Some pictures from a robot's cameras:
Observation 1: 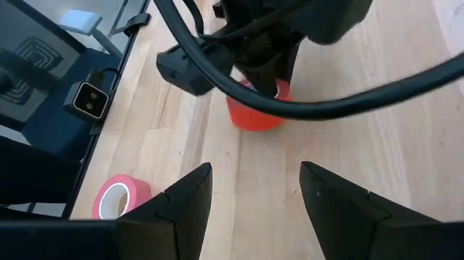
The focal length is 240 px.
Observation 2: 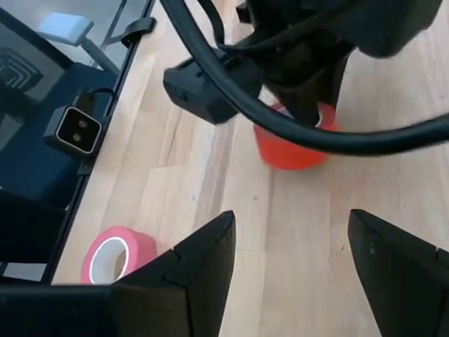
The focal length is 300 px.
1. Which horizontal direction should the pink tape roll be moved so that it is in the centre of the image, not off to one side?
right
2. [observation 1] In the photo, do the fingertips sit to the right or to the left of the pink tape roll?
right
